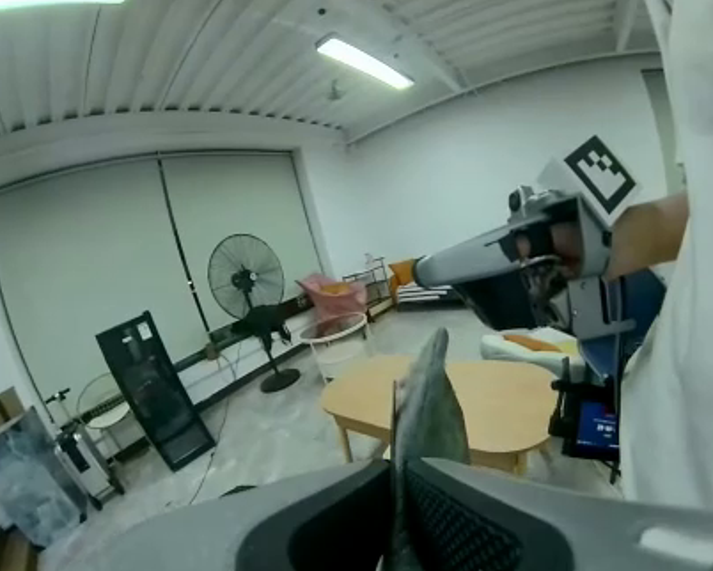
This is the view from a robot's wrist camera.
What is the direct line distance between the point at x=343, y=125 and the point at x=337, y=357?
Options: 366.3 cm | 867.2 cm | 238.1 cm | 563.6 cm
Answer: 366.3 cm
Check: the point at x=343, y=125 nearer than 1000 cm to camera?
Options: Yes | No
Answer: Yes
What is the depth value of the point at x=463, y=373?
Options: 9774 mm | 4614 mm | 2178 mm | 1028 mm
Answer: 1028 mm
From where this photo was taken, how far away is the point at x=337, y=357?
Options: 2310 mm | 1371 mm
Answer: 2310 mm
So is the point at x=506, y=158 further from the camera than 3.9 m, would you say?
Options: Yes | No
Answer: No
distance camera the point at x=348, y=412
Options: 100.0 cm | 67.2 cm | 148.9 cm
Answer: 100.0 cm
